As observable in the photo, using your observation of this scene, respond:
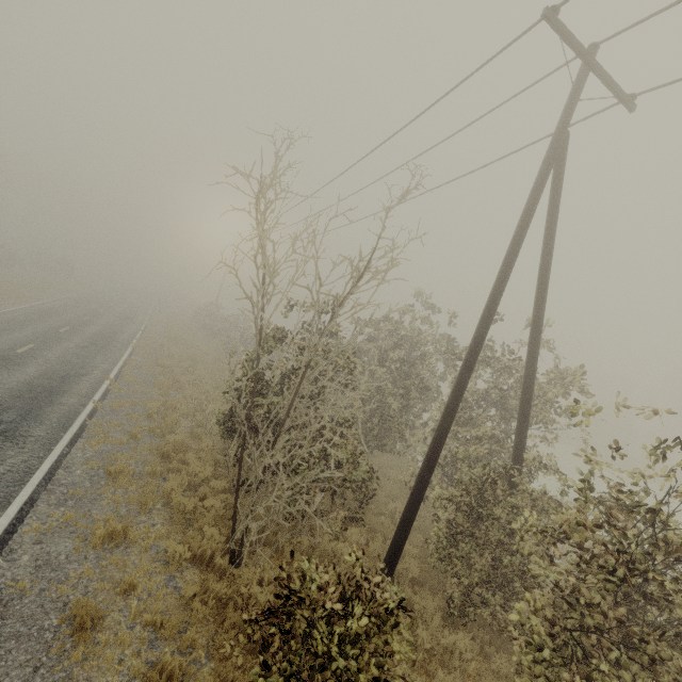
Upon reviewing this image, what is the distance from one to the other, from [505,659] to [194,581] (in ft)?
21.5

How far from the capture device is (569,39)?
6.32 meters

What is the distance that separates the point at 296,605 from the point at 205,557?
156 inches

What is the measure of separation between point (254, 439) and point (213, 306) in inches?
1317

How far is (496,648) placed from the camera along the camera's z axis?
7348mm

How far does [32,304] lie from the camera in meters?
25.4

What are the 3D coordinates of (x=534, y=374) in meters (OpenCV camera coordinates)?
(4.24, 0.74, 7.47)

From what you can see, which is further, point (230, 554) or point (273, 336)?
point (273, 336)

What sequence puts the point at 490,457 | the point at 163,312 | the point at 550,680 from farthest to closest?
the point at 163,312
the point at 490,457
the point at 550,680

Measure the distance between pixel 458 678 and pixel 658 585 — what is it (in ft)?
13.7

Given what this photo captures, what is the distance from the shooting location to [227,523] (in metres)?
8.55

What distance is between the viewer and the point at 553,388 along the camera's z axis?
9.89m

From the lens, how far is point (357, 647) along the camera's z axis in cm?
441

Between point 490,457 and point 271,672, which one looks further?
point 490,457

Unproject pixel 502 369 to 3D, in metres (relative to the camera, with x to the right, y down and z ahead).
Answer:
(5.06, 0.89, 10.70)

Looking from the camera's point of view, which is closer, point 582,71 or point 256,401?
point 582,71

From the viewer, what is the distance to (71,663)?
4.71 meters

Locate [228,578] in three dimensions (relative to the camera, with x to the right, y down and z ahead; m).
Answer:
(-2.34, 4.94, 7.10)

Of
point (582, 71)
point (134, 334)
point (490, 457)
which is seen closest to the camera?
point (582, 71)

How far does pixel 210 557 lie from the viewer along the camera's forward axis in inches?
287
